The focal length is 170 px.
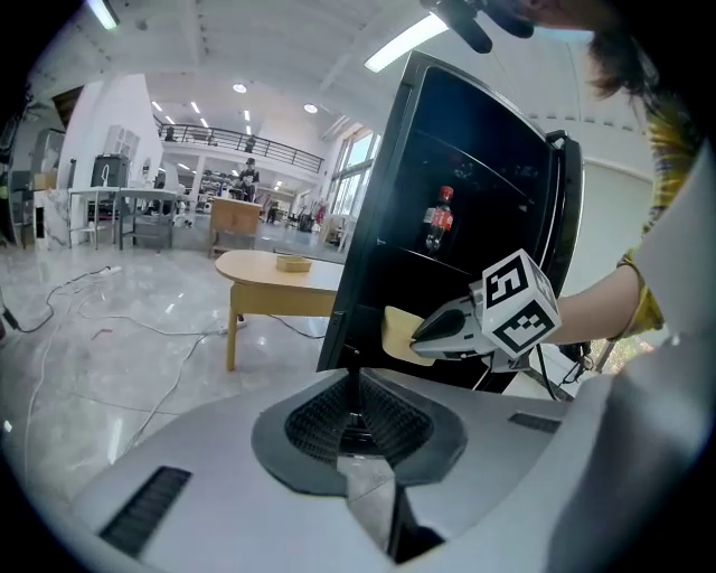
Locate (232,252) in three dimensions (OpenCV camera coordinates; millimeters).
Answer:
(-617, -171, 719)

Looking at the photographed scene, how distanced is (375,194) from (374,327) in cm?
26.3

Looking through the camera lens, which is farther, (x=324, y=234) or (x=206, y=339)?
(x=324, y=234)

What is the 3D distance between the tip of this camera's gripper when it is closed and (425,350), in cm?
16.4

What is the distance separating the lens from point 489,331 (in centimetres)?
14.4

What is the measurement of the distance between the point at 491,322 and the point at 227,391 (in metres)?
0.849

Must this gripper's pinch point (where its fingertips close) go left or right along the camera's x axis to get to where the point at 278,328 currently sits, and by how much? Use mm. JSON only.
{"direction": "left", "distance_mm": 509}

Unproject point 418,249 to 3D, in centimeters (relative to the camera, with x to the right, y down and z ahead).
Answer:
(13.0, -7.9, 33.8)

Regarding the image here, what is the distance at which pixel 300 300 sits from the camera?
60.5 centimetres

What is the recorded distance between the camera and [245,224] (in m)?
1.793

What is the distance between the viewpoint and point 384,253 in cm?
32.8

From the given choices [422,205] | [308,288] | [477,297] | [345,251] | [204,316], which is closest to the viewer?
[477,297]

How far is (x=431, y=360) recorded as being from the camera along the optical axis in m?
0.260

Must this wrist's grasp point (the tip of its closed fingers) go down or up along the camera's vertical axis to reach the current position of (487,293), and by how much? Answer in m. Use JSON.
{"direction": "up", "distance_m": 0.045}

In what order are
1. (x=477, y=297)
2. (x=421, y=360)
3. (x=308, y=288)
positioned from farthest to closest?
(x=308, y=288), (x=421, y=360), (x=477, y=297)

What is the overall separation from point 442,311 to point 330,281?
557mm

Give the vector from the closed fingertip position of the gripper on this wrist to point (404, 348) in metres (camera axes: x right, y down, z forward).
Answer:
(0.071, 0.049, 0.156)

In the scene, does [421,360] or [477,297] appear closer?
[477,297]

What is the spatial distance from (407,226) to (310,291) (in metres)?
0.418

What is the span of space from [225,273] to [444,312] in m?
0.636

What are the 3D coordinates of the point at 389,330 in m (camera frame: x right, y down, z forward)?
(0.055, 0.074, 0.276)

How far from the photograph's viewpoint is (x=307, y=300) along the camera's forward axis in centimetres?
61.6

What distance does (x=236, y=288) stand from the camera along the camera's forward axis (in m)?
0.502

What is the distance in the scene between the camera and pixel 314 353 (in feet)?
2.994

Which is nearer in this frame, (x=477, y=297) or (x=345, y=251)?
(x=477, y=297)

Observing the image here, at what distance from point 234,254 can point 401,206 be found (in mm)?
774

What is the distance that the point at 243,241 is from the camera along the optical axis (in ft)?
6.545
